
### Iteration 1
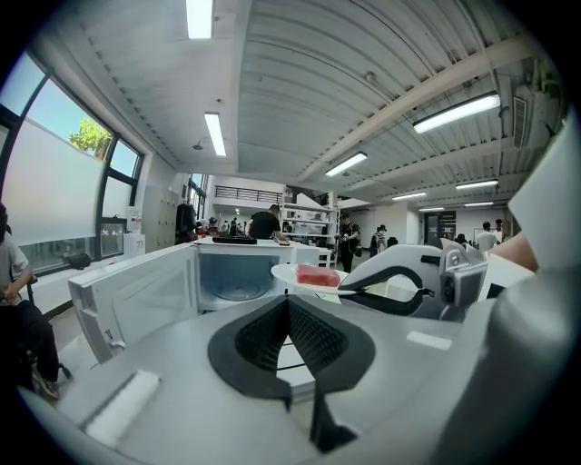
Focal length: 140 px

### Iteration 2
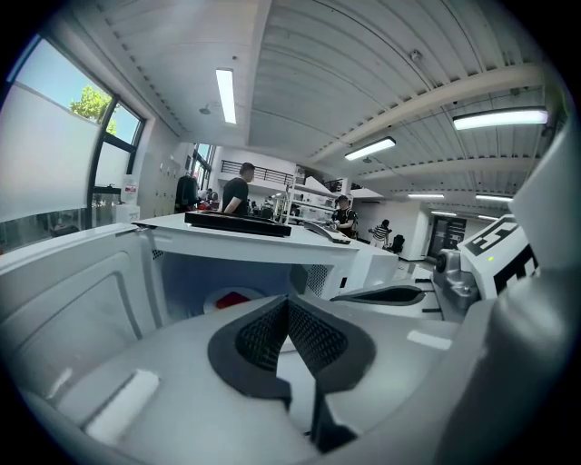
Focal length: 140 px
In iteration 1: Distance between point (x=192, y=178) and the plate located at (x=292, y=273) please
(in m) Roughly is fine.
5.2 m.
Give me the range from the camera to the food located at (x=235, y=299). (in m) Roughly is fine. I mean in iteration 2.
0.3 m.
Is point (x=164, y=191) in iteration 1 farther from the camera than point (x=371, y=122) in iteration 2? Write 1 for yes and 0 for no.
1
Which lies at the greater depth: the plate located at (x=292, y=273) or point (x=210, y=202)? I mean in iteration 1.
Point (x=210, y=202).
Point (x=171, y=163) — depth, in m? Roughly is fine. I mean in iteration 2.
2.3 m.
